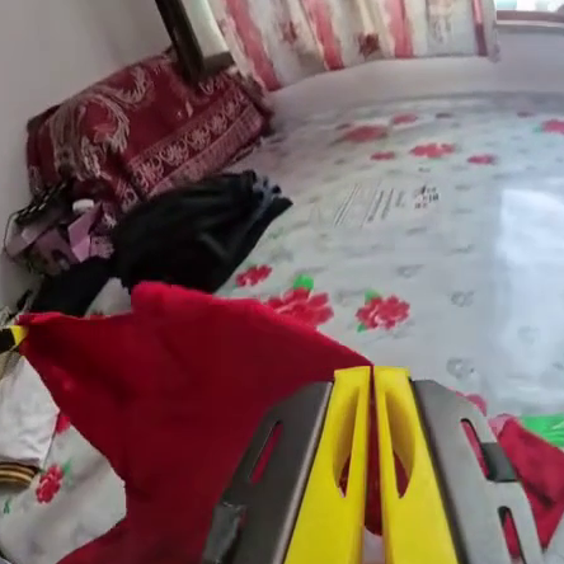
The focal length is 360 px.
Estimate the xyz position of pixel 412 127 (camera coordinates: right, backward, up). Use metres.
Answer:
(0.491, -1.358, 0.651)

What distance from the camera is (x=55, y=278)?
3.878ft

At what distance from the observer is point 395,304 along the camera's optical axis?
1.890 ft

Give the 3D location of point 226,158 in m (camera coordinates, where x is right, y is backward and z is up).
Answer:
(-0.268, -1.680, 0.582)

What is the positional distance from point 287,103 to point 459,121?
910 millimetres

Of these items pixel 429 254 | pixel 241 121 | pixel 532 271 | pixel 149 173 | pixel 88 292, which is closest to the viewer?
pixel 532 271

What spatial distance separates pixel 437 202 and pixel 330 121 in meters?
1.128

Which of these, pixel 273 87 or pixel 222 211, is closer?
pixel 222 211

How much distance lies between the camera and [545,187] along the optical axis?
2.433ft

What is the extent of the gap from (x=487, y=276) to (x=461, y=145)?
2.423 ft

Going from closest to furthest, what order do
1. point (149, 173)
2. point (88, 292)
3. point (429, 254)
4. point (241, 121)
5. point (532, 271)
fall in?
point (532, 271), point (429, 254), point (88, 292), point (149, 173), point (241, 121)

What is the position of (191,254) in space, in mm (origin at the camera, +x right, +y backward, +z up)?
(-187, -746, 60)

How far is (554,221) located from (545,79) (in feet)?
4.056

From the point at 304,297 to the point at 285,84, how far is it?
1.541 m

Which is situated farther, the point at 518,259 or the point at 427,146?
the point at 427,146

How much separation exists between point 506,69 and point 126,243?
171.0 centimetres

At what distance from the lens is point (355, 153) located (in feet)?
4.192

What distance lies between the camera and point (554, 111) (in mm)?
1233

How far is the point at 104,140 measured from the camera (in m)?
1.226

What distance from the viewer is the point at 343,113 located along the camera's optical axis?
177.6 cm

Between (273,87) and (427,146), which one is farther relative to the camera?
(273,87)

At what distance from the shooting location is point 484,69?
1.390 m

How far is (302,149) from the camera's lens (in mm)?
1515
